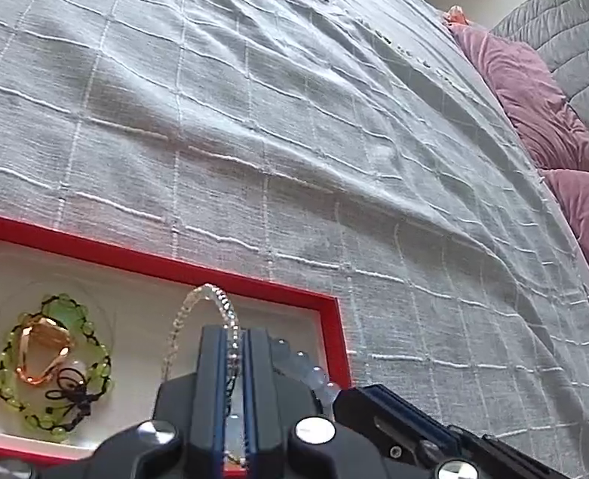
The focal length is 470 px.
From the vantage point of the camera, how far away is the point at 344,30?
69.0 cm

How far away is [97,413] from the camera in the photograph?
16.1cm

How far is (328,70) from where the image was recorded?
58.1 cm

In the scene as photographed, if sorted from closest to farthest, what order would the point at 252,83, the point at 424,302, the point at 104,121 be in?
the point at 104,121, the point at 424,302, the point at 252,83

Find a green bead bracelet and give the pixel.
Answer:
[11, 377]

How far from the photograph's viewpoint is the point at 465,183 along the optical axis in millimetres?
613

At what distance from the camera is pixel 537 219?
769 millimetres

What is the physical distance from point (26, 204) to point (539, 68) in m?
1.610

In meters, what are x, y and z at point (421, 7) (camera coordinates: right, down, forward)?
(0.454, -0.773, 1.399)

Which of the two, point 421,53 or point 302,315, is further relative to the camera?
point 421,53

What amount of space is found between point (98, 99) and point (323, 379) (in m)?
0.241

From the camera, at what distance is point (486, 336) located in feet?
1.443

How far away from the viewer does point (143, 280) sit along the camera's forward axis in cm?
19.9

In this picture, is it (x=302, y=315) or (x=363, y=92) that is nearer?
(x=302, y=315)

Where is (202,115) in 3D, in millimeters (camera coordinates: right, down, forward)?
(-71, -97, 348)

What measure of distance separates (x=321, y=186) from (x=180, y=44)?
18.7cm

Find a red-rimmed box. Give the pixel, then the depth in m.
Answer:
(147, 271), 0.199 m

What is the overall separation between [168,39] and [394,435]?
0.375 metres

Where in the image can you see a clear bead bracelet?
(201, 294)

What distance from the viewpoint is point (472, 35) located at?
135.6 cm
